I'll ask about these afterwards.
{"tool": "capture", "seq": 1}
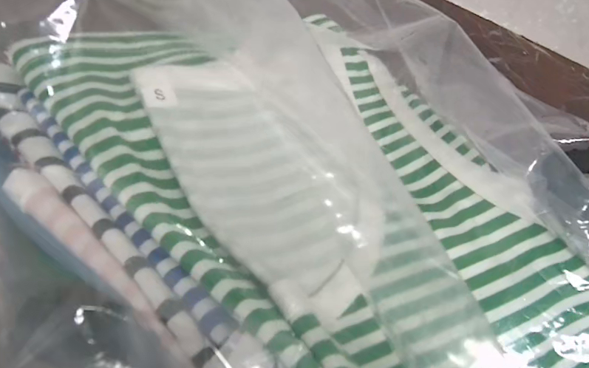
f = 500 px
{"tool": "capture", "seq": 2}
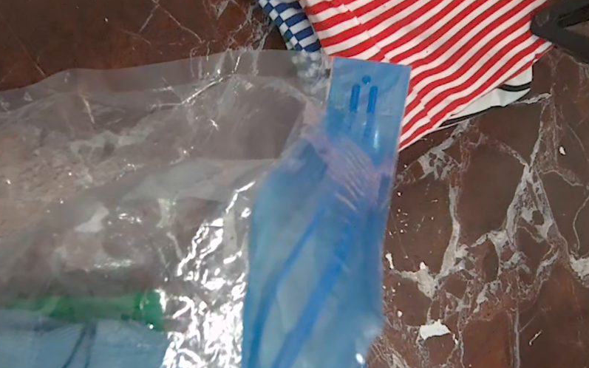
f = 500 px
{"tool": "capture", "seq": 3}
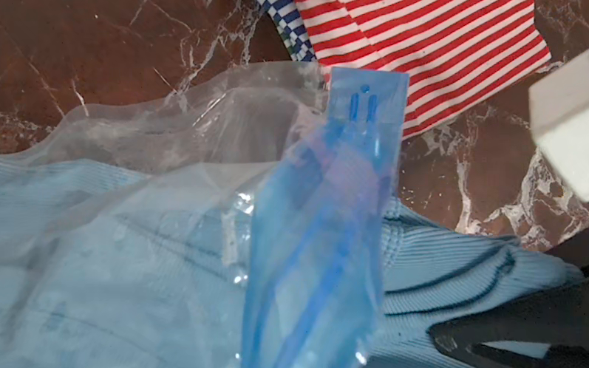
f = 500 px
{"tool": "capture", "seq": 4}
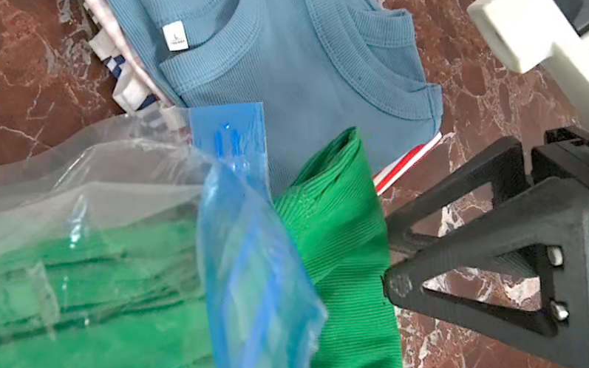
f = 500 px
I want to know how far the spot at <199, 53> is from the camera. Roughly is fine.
Approximately 284 mm
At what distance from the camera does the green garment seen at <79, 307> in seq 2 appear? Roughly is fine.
Approximately 225 mm
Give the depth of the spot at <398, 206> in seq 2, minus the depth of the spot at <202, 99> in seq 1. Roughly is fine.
177 mm
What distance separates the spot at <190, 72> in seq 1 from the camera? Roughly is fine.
Approximately 185 mm
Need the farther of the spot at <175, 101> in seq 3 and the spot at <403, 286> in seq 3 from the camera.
The spot at <175, 101> in seq 3
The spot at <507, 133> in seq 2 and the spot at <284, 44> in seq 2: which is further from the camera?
The spot at <507, 133> in seq 2
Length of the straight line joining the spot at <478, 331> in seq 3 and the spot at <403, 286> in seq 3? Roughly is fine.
Approximately 32 mm
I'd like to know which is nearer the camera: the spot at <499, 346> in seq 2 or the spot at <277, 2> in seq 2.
The spot at <277, 2> in seq 2
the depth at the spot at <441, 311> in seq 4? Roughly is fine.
Approximately 211 mm
